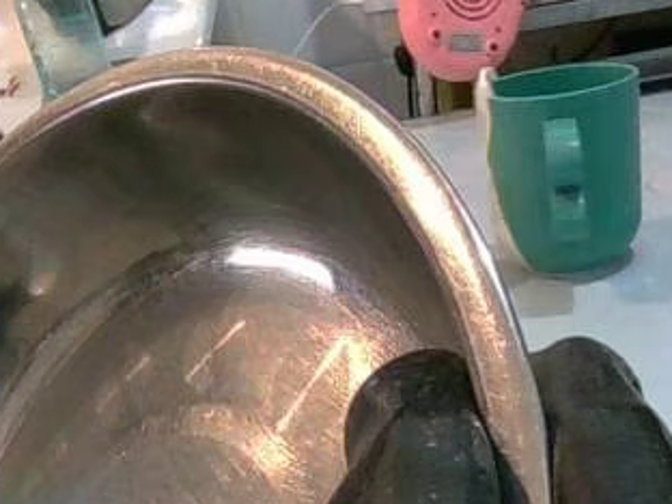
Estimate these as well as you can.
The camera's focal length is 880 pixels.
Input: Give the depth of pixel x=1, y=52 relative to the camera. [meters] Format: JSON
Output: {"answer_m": 1.101}
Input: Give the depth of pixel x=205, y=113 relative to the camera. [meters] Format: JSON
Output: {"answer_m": 0.135}
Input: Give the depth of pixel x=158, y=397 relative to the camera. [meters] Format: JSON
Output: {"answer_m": 0.158}
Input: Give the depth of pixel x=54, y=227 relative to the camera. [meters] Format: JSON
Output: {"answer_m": 0.165}
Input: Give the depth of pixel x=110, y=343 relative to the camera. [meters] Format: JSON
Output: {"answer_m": 0.170}
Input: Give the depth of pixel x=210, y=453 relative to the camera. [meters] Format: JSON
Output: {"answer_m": 0.145}
